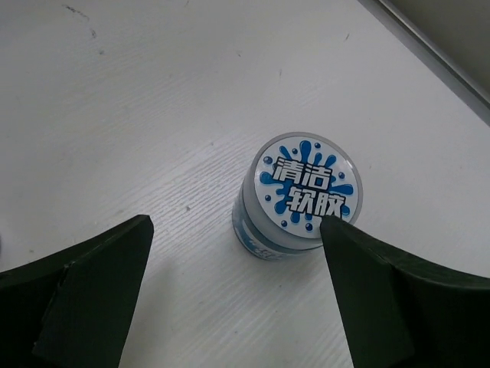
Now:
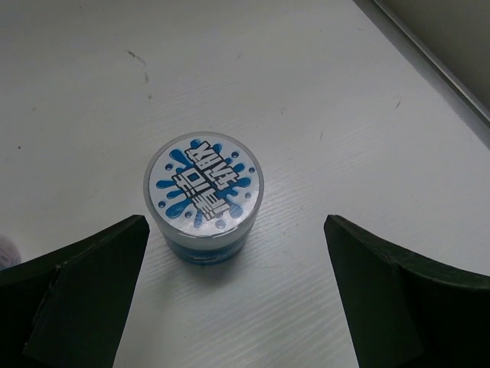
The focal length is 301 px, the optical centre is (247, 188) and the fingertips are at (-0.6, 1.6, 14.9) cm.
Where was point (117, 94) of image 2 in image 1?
[65, 53]
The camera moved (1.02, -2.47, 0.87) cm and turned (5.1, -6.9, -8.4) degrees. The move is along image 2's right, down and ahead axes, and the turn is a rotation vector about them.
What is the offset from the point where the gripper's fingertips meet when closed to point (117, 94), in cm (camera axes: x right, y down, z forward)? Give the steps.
In image 1: (65, 53)
Lens distortion: small, but the point shifts too little to triangulate reliably
Depth: about 25.7 cm
Right of the camera = (x - centre x) * depth / focal length = (117 - 247) * 25.7 / 301 = -11.1 cm
Down from the camera = (y - centre y) * depth / focal length = (94 - 188) * 25.7 / 301 = -8.0 cm
From the fingertips = (right, down, depth) - fingertips = (-11.1, -8.0, 25.7) - (-0.6, 1.6, 14.9) = (-10.5, -9.6, 10.8) cm
Between the fingers? no
